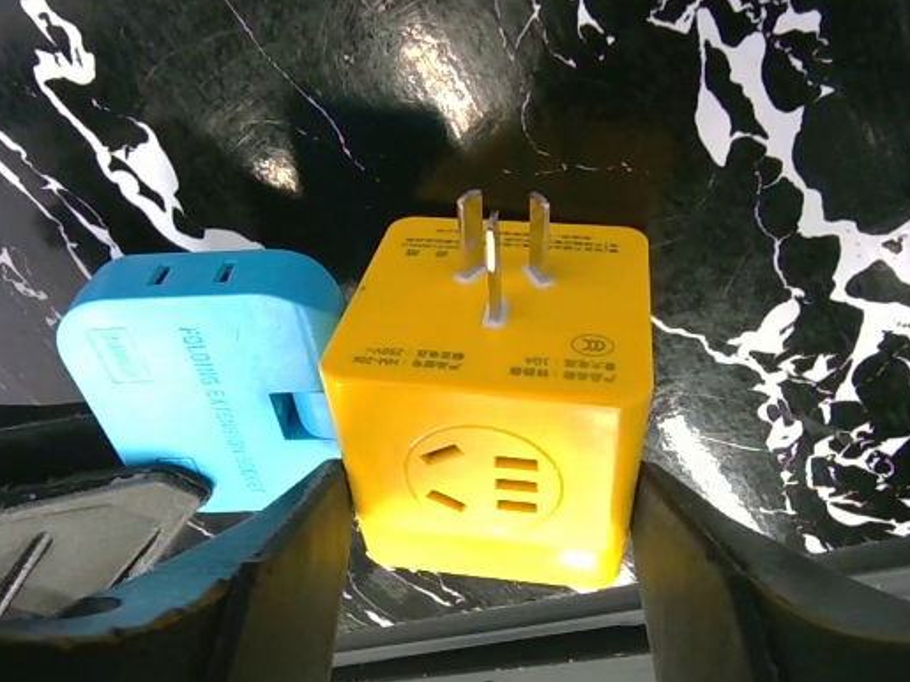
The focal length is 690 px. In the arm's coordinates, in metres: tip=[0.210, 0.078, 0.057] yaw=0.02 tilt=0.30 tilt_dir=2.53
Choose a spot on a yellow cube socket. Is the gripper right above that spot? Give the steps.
Yellow cube socket: at (486, 370)
Where the gripper would land: (491, 477)
Gap right in the picture ≈ 0.003 m
Gap up in the picture ≈ 0.037 m
Picture right, in the arm's axes = (cos(yaw), sin(yaw)) = (cos(0.02), sin(0.02)) = (1.000, 0.020)
Picture up, in the arm's axes = (-sin(yaw), cos(yaw)) = (-0.020, 1.000)
Move = gap right × picture right + gap up × picture up = 0.003 × (1.000, 0.020) + 0.037 × (-0.020, 1.000) = (0.002, 0.037) m
New position = tip + move = (0.210, 0.078) + (0.002, 0.037) = (0.212, 0.115) m
Length of the move = √(0.002² + 0.037²) = 0.037 m
Lined up (within 0.02 m)? 0.037 ≥ 0.02, so no
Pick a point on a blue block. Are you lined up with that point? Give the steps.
Blue block: at (193, 352)
Where the gripper would land: (491, 477)
Gap right in the picture ≈ -0.059 m
Gap up in the picture ≈ 0.028 m
Picture right, in the arm's axes = (cos(yaw), sin(yaw)) = (cos(0.02), sin(0.02)) = (1.000, 0.020)
Picture up, in the arm's axes = (-sin(yaw), cos(yaw)) = (-0.020, 1.000)
Move = gap right × picture right + gap up × picture up = -0.059 × (1.000, 0.020) + 0.028 × (-0.020, 1.000) = (-0.060, 0.027) m
New position = tip + move = (0.210, 0.078) + (-0.060, 0.027) = (0.150, 0.105) m
Length of the move = √((-0.060)² + 0.027²) = 0.066 m
Lined up (within 0.02 m)? 0.066 ≥ 0.02, so no
